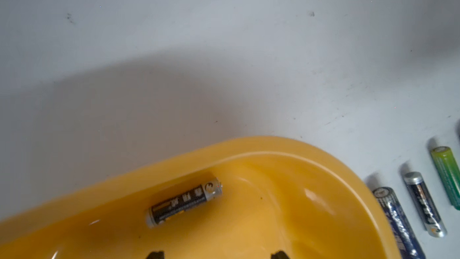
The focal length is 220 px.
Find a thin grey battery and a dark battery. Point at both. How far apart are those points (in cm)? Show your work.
Thin grey battery: at (420, 195), depth ≈ 15.0 cm
Dark battery: at (411, 252), depth ≈ 14.5 cm
Difference in the image plane ≈ 3.5 cm
Depth difference = 15.0 − 14.5 = 0.5 cm
Straight-line distance = √(difference in the image plane² + depth difference²) = √(3.5² + 0.5²) = 3.5 cm
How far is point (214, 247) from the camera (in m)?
0.13
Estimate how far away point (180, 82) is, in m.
0.13
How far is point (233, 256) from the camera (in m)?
0.13
